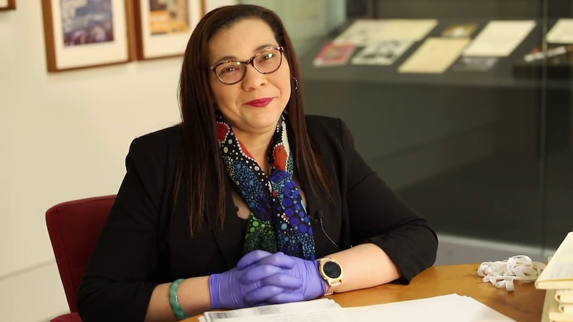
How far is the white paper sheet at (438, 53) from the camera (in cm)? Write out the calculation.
Endpoints: (398, 71), (470, 39)
Physical size ~ 42.6 cm
Size in the image = sqrt((470 - 398)**2 + (71 - 39)**2) = 79 px
Focal length ~ 780 px
Depth = focal length * physical size / size in the image = 780 * 42.6 / 79 = 420.6 cm
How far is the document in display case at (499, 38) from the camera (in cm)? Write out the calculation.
Endpoints: (462, 55), (535, 22)
Physical size ~ 41.0 cm
Size in the image = sqrt((535 - 462)**2 + (55 - 22)**2) = 80 px
Depth = focal length * physical size / size in the image = 780 * 41.0 / 80 = 399.8 cm
